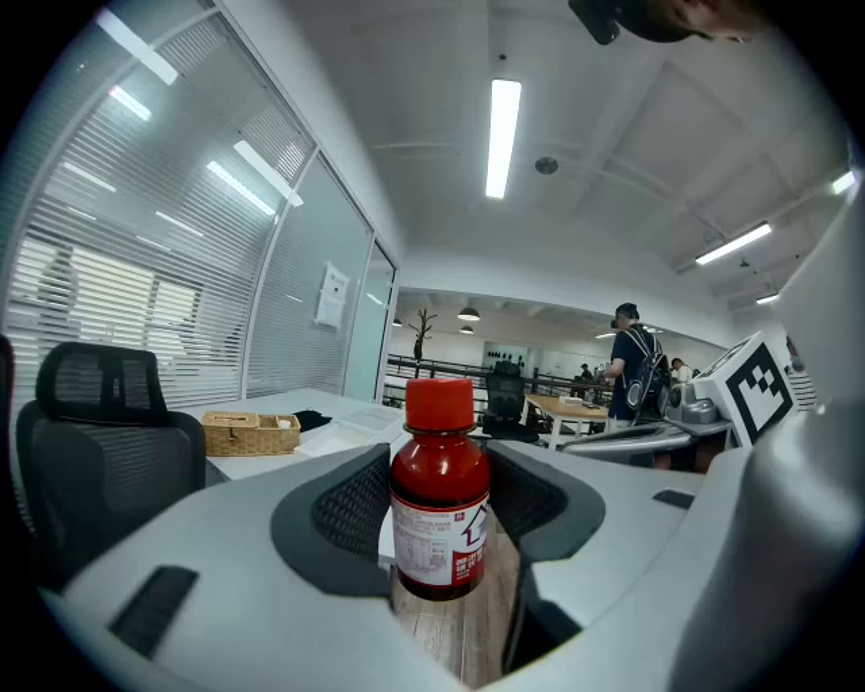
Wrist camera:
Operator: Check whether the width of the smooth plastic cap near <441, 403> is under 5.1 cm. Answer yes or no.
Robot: Yes.
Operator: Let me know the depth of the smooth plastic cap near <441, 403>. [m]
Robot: 0.077 m.
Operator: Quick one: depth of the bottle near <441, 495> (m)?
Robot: 0.070 m.
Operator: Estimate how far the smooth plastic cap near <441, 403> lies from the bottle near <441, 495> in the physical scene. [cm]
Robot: 3.7 cm.
